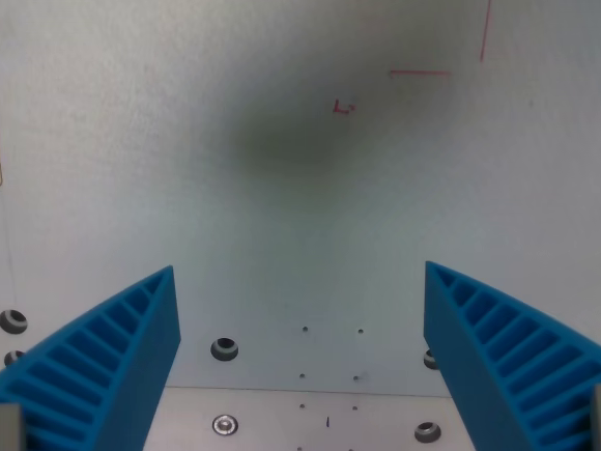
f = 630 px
Estimate the distance from the camera to the surface at x=242, y=450. Roughly is fine. Use a full sentence. The estimated depth of the surface at x=242, y=450 from the camera is 50 cm.
Does the pale grey counter at x=168, y=135 appear closer to the camera than the spot at x=269, y=435 in this picture? Return a boolean. True
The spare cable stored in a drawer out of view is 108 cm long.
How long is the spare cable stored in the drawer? 108 cm
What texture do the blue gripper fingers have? They have a row of parallel ridges or slats.
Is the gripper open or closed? Open
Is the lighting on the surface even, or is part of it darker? Uneven, with a darker patch in the upper middle
